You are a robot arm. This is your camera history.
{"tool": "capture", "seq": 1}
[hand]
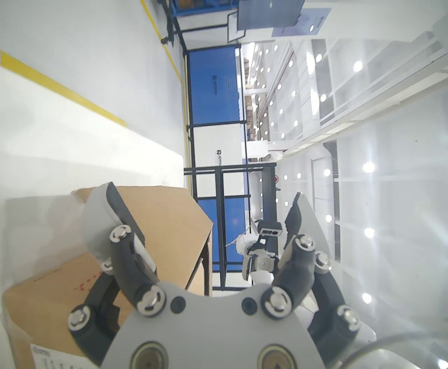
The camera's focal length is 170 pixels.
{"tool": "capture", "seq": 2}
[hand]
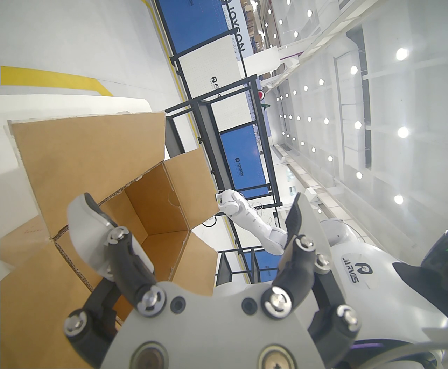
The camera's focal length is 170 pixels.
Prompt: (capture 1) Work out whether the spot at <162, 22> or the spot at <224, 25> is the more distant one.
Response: the spot at <224, 25>

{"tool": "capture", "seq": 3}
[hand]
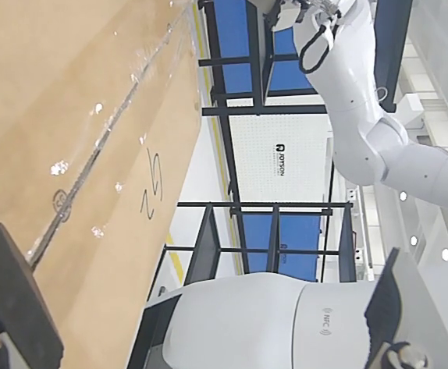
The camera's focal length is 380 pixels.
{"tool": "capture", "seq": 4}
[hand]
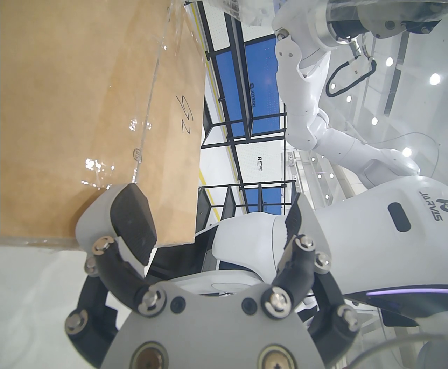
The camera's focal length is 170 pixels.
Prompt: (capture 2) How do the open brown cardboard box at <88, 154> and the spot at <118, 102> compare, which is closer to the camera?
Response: the open brown cardboard box at <88, 154>

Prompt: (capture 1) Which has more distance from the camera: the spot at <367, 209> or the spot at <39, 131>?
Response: the spot at <367, 209>

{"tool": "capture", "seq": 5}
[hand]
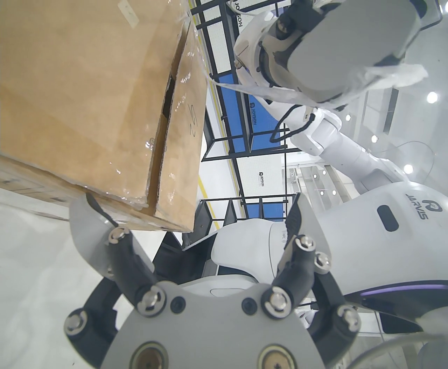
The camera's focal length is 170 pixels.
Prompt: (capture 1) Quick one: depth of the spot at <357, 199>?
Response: 12.8 ft

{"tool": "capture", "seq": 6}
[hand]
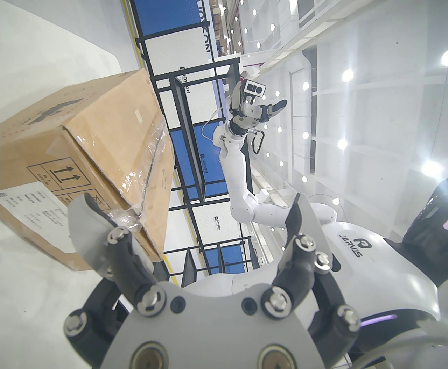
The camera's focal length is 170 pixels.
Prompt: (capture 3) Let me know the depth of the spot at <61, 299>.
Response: 0.5 ft

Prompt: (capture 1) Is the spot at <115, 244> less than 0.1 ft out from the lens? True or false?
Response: false

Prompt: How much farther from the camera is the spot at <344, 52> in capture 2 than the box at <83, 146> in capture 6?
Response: 11.5 ft

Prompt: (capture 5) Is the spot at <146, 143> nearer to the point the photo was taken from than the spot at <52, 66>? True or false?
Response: false

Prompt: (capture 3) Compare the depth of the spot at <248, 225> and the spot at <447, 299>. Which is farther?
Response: the spot at <248, 225>

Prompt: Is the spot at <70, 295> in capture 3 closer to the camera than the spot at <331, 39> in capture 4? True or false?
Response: true

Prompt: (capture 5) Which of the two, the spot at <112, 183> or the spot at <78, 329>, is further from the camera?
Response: the spot at <112, 183>

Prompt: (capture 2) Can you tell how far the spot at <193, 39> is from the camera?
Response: 8.3 ft

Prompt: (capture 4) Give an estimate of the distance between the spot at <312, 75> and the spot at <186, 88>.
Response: 0.8 ft

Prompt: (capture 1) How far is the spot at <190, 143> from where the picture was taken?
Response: 10.5 ft

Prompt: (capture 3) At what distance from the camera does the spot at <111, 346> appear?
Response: 0.6 ft

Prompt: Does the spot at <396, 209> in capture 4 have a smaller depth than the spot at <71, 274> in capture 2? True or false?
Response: false

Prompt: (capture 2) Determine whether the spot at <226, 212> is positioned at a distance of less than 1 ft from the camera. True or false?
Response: false

